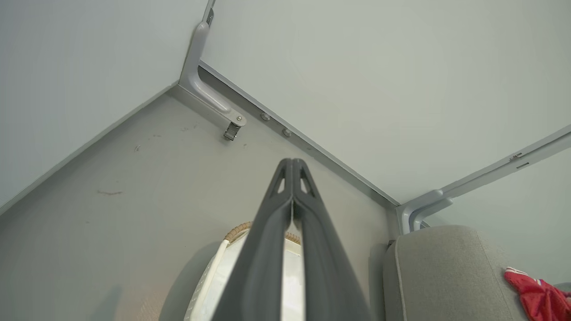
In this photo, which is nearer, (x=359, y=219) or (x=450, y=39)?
(x=450, y=39)

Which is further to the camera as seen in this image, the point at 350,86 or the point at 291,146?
the point at 291,146

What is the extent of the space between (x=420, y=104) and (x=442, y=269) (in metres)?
0.430

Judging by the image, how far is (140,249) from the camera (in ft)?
1.315

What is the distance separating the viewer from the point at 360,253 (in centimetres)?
71.4

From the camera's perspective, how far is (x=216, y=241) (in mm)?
485

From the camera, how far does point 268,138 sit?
77.0 cm

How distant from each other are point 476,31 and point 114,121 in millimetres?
796

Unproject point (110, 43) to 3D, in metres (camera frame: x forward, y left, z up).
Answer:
(0.281, 0.236, 0.149)

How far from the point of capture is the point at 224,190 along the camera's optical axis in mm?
566

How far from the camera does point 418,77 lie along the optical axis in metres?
0.563

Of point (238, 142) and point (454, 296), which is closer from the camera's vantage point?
point (454, 296)

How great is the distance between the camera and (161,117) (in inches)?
22.78

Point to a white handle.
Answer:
(209, 278)

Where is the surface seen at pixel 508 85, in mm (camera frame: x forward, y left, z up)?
(523, -566, 173)

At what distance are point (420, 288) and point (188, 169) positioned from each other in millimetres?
650

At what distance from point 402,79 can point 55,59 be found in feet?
2.203

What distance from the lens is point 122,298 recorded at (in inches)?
13.74
